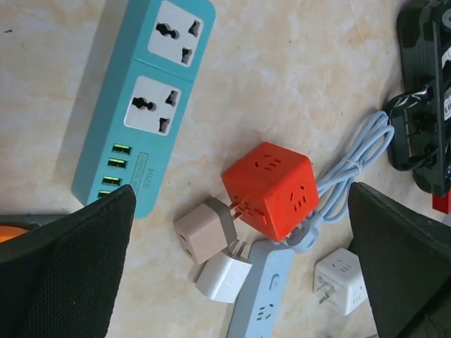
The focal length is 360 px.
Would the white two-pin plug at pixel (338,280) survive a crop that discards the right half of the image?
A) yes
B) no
B) no
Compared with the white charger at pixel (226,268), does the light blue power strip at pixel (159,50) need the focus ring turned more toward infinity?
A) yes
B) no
B) no
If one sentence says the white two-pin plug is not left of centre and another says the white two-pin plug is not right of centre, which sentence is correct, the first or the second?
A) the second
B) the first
B) the first
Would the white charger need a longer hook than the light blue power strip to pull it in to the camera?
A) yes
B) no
A) yes
